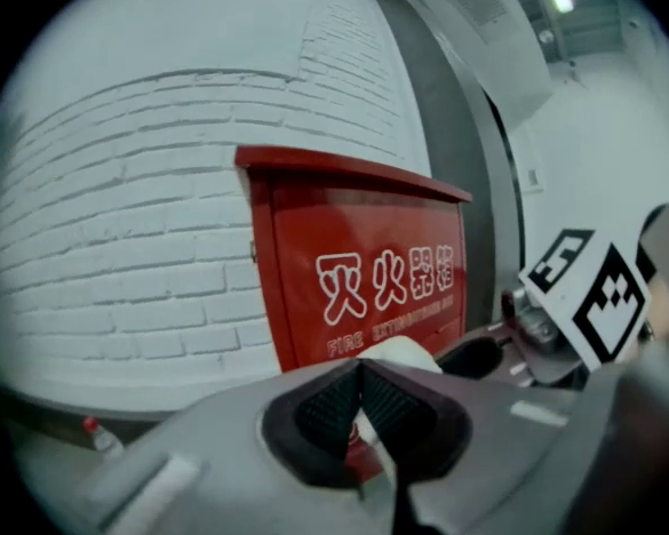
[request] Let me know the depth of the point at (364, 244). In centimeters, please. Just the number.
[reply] 17.9
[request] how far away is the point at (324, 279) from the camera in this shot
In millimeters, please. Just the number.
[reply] 162
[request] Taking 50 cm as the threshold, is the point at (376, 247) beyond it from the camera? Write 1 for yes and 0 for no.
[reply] 0
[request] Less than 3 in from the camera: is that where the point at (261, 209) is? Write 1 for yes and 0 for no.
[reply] 0
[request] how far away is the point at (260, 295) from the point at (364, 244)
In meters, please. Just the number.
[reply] 0.275
